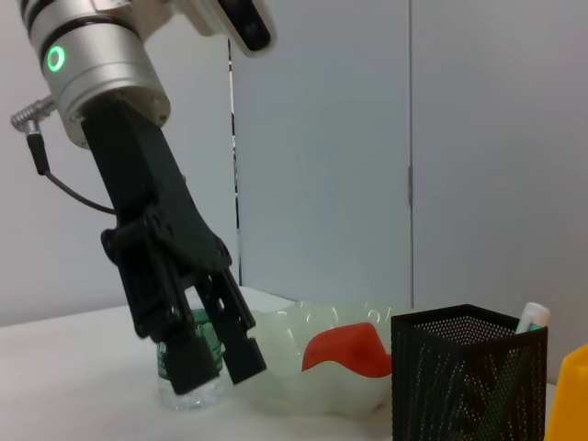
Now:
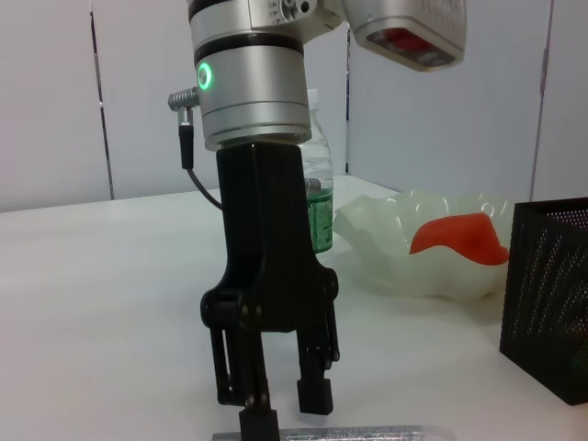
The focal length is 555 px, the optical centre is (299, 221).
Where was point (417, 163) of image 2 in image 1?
[307, 273]
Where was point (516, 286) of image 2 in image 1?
[401, 398]
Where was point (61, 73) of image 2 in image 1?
out of view
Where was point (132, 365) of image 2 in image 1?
out of view
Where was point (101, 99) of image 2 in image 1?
out of view
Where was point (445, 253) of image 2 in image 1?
[334, 368]
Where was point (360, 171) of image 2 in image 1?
[255, 281]
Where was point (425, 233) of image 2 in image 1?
[315, 347]
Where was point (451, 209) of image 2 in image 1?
[340, 318]
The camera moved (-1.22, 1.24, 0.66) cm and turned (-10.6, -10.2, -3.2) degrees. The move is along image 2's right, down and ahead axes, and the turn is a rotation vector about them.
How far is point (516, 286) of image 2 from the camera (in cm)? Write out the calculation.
Match in image 1: (401, 398)
Lens distortion: small
Without the rotation = (401, 398) rotated by (10.6, 10.2, 3.2) degrees = (494, 304)
Disparity in x = 494 − 516 = -22 px
Pixels from centre = 494 − 299 = 195 px
Depth = (focal length × move right − pixels from centre × move ahead) / disparity = (555 × (-1.22) − 195 × 0.66) / (-22) = (-677.1 − 128.7) / (-22) = -805.8 / (-22) = 36.6 cm
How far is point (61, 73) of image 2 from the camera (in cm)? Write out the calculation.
Match in image 1: out of view, so can't triangulate
Depth by eye ≈ 79.9 cm
